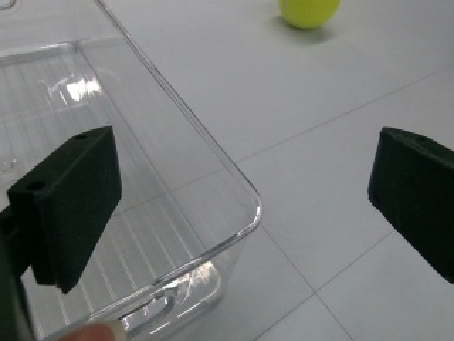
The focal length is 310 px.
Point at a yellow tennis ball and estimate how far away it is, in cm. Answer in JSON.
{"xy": [304, 17], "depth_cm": 31.8}
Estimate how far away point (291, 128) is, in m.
0.23
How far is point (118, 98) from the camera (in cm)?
22.4
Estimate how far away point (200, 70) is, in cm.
26.2
